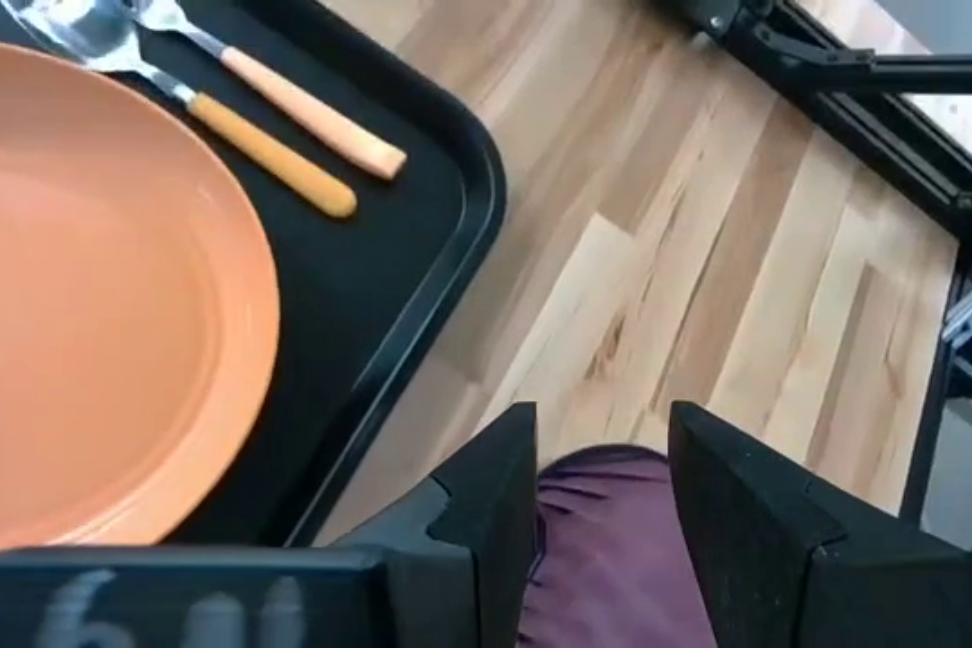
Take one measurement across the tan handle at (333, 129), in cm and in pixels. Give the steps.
Real span ≈ 11.1 cm
Opposite edges: (220, 58), (399, 170)
Span in the image = sqrt((399 - 220)^2 + (170 - 58)^2) = 211 px
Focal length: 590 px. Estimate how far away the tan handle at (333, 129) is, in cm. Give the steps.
Distance from the camera = focal length * real span / span in the image = 590 * 11.1 / 211 = 31.0 cm
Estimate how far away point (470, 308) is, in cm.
34.9
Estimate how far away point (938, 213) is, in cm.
52.5
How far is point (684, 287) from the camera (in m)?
0.41
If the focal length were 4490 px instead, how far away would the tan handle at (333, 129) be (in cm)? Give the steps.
Distance from the camera = focal length * real span / span in the image = 4490 * 11.1 / 211 = 236.2 cm
